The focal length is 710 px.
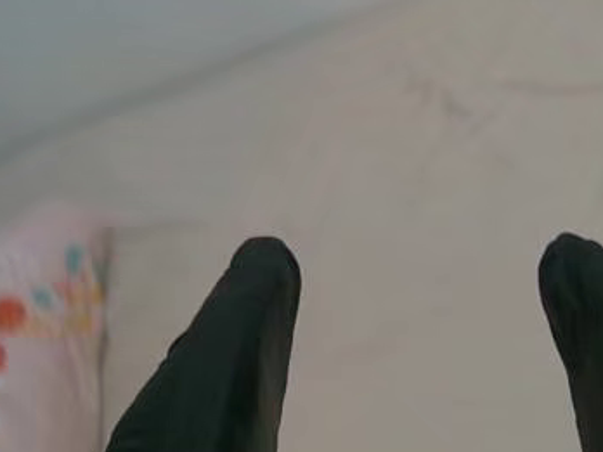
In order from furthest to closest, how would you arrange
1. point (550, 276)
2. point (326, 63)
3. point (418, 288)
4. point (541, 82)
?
point (326, 63) → point (541, 82) → point (418, 288) → point (550, 276)

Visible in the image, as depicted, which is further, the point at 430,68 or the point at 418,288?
the point at 430,68

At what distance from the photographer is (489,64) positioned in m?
0.861

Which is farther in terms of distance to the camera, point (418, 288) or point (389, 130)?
point (389, 130)

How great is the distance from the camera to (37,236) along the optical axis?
654 mm

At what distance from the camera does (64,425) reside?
1.772ft

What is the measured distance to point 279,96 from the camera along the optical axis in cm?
93.4

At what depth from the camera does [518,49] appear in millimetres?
867

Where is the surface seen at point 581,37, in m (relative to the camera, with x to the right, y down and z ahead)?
(0.348, -0.235, 0.847)

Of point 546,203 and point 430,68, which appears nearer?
point 546,203

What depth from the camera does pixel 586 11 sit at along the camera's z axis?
884mm

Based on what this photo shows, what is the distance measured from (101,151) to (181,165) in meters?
0.143

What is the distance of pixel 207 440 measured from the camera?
2.72 inches

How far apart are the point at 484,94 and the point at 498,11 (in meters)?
0.199

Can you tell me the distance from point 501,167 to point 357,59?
315mm

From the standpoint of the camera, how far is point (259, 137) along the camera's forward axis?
2.879 feet

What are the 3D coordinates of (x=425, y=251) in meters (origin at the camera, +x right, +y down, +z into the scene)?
(0.117, 0.024, 0.663)

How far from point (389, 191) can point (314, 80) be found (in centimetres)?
26.5

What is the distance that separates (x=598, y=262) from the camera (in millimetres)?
91

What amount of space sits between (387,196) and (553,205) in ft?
0.559

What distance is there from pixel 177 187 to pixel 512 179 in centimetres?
38.7

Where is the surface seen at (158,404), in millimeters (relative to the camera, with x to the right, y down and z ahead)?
(-14, 17, 71)

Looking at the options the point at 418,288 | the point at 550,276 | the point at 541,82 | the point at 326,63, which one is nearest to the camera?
the point at 550,276
